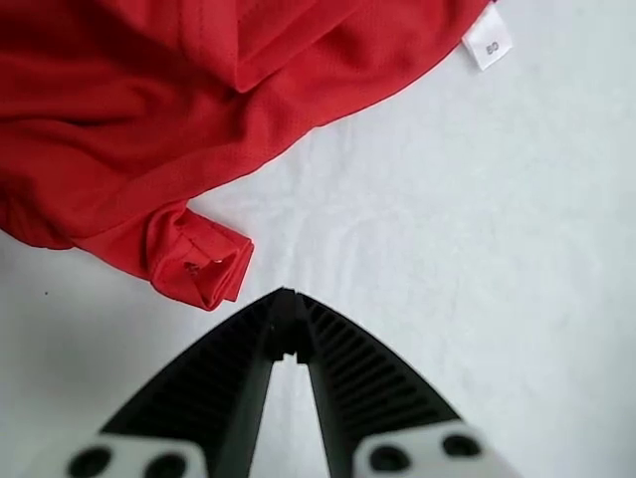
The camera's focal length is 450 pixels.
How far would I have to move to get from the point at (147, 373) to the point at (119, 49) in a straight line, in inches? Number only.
5.7
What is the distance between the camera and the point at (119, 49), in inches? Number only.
6.2
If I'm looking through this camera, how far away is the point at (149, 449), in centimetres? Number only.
7.4
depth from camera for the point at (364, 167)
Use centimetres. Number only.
18.0
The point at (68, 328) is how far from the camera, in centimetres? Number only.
20.8
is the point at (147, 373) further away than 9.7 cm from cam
Yep.
